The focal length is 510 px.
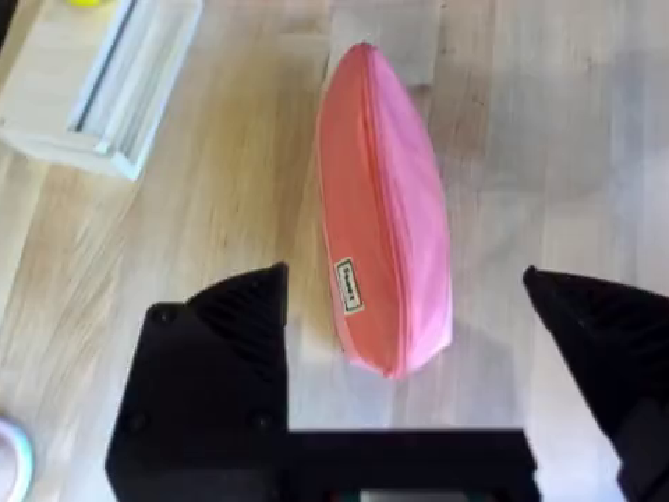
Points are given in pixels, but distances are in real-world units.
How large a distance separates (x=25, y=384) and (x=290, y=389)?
210 millimetres

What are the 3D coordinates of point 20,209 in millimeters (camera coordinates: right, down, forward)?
(-273, -36, 420)

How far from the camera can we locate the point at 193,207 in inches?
16.31

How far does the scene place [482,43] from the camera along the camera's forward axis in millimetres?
446

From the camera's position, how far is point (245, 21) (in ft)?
1.53

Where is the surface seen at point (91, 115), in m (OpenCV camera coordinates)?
(-0.195, -0.109, 0.394)

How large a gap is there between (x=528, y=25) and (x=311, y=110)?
0.649 feet

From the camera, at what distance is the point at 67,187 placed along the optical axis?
0.42 metres

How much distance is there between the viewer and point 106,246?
0.41 metres

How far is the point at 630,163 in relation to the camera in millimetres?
410

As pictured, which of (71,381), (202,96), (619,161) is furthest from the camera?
(202,96)

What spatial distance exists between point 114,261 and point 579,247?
0.36 metres

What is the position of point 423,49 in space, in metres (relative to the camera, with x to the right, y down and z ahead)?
(0.075, -0.173, 0.447)

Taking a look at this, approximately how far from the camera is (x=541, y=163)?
41.3cm

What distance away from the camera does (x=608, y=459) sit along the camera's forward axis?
1.164 feet

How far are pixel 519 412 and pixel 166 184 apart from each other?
32.3cm

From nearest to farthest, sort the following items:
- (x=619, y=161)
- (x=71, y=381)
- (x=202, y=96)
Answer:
(x=71, y=381)
(x=619, y=161)
(x=202, y=96)

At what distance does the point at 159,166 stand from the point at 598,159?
13.91 inches

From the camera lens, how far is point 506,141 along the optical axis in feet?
1.38

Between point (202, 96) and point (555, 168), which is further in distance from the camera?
point (202, 96)

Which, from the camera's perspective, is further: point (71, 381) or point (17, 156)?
point (17, 156)

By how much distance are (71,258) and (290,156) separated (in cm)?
20.1

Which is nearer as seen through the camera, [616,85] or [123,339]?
[123,339]
